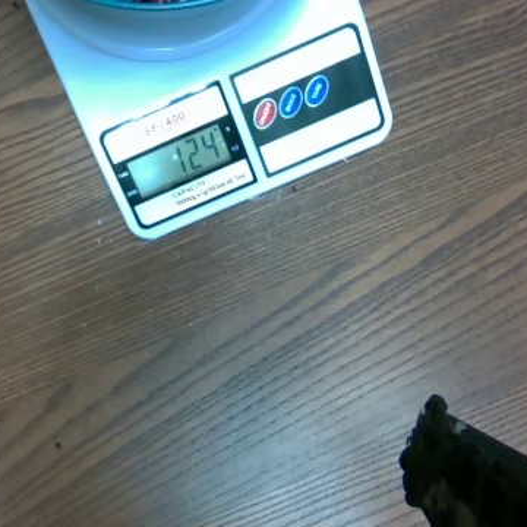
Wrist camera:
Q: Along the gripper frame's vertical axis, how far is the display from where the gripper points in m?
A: 0.014 metres up
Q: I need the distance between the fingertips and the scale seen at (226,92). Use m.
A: 0.194 metres
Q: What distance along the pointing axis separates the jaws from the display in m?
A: 0.182 metres
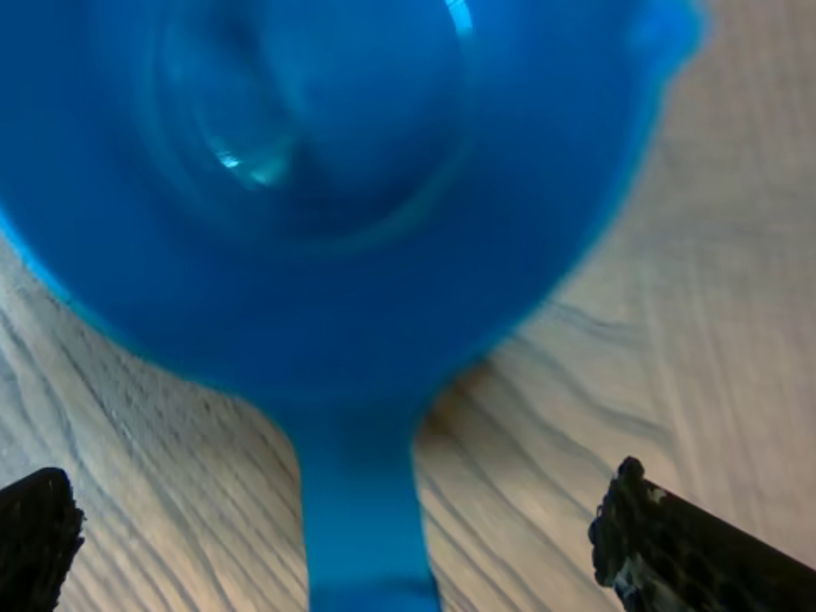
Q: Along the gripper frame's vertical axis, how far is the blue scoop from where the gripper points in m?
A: 0.044 metres up
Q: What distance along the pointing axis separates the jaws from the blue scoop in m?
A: 0.047 metres
